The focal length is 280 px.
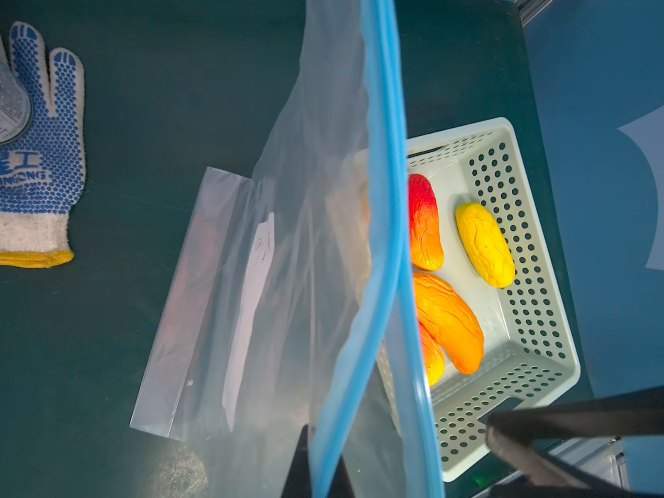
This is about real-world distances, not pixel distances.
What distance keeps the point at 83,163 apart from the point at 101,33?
0.416 feet

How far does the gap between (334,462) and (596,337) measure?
0.632 meters

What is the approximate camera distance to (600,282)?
49.0cm

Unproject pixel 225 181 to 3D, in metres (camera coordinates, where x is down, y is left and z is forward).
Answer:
(-0.068, 0.120, 0.309)

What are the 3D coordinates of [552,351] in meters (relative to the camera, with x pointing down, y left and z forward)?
(0.129, -0.292, 0.381)

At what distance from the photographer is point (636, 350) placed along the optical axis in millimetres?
464

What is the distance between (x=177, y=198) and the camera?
29.0 centimetres

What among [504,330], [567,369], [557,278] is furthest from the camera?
[557,278]

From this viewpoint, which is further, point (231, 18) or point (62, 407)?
point (231, 18)

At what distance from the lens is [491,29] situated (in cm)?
49.1

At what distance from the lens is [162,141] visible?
0.291 metres

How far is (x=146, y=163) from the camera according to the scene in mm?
283

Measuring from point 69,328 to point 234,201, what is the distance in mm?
193

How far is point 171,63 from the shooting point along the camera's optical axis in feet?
0.996

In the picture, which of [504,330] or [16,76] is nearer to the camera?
[16,76]

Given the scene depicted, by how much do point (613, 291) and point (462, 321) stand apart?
1.099ft

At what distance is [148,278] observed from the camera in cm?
27.2

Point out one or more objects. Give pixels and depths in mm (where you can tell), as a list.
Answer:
- bag (289, 258)
- zipper (384, 172)
- mangoes (446, 319): 333 mm
- basket (527, 258): 378 mm
